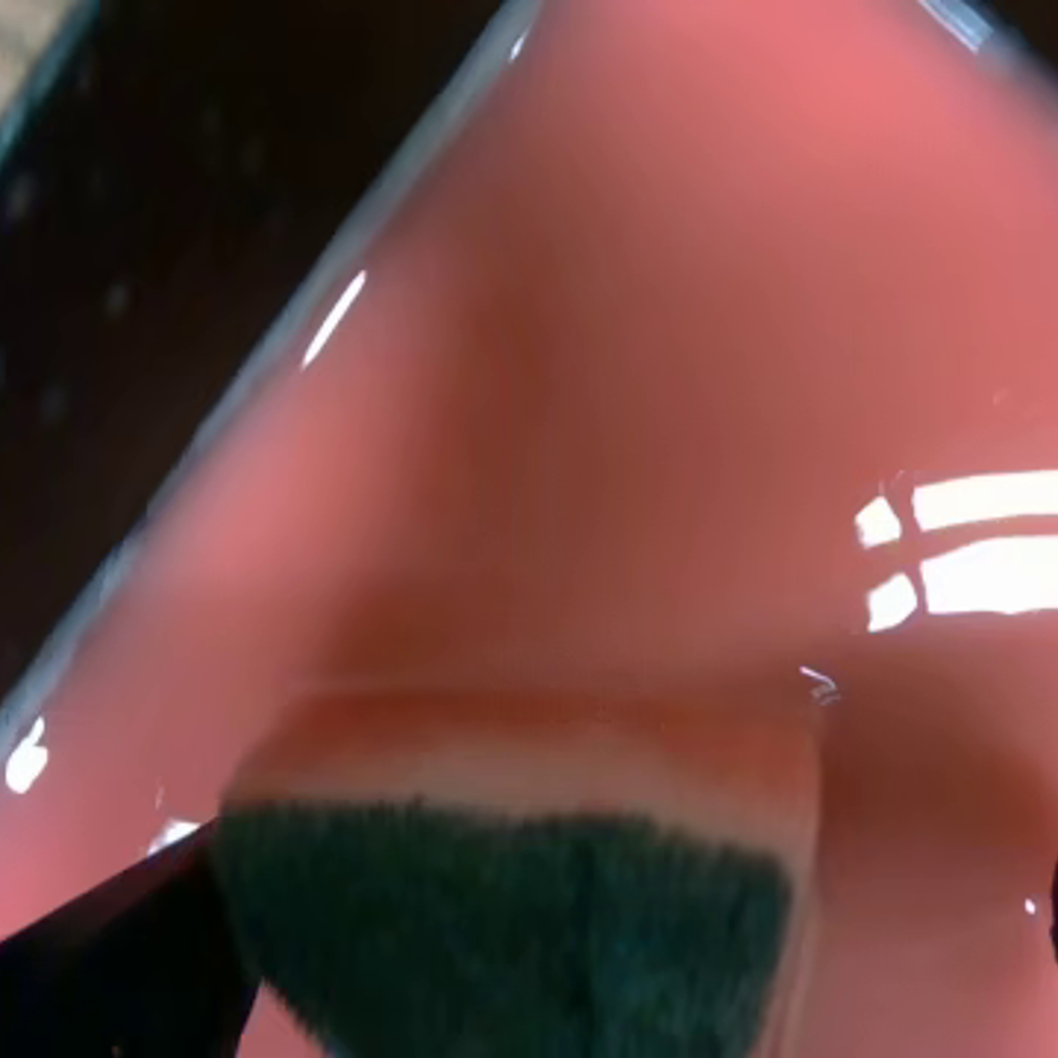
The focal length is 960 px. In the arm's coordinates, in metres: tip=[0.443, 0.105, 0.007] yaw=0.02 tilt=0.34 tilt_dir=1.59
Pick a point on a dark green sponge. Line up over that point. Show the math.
Dark green sponge: pixel (459, 936)
Going straight down, the gripper lands at: (658, 868)
Offset right in the image: about -0.017 m
Offset up in the image: about 0.000 m
Image right, in the arm's axes = (cos(yaw), sin(yaw)) = (cos(0.02), sin(0.02)) = (1.000, 0.020)
Image up, in the arm's axes = (-sin(yaw), cos(yaw)) = (-0.020, 1.000)
Move = offset right * image right + offset up * image up = -0.017 * (1.000, 0.020) + 0.000 * (-0.020, 1.000) = (-0.017, 0.000) m
New position = tip + move = (0.443, 0.105) + (-0.017, 0.000) = (0.426, 0.105) m
Length of the move = sqrt((-0.017)^2 + 0.000^2) = 0.017 m
Already lined up (within 0.02 m)? 0.017 < 0.02, so yes
